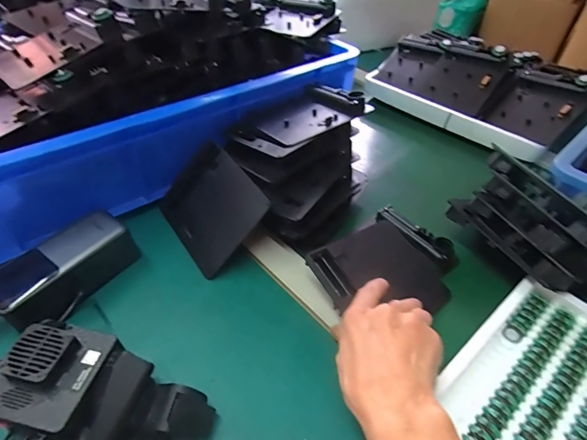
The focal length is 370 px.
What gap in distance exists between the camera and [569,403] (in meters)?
0.295

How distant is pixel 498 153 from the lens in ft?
1.364

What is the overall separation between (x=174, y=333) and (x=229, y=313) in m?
0.057

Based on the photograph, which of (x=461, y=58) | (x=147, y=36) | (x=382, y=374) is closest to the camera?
(x=382, y=374)

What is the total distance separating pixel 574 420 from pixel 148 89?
20.65 inches

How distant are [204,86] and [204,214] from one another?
18.1cm

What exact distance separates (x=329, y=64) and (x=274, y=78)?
98mm

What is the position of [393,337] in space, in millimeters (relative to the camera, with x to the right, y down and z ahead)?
(73, 86, 268)

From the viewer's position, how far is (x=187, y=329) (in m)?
0.373

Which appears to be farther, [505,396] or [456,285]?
[456,285]

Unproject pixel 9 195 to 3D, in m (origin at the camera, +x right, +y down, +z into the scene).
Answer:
(-0.281, -0.024, 0.365)

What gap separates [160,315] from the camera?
0.379 m

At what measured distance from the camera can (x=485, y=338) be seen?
322mm

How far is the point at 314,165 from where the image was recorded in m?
0.432

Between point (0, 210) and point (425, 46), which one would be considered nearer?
point (0, 210)

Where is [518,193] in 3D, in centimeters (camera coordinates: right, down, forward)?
(25.1, -2.9, 41.1)

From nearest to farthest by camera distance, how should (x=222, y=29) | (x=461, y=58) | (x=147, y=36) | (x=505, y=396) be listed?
(x=505, y=396), (x=147, y=36), (x=222, y=29), (x=461, y=58)

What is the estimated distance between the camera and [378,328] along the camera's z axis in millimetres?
275

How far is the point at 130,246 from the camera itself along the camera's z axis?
40.3 cm

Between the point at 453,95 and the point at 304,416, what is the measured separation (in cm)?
55.4

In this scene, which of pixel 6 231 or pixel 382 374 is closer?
pixel 382 374

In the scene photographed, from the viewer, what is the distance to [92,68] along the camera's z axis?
40.3 centimetres

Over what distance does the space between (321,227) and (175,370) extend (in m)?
0.213
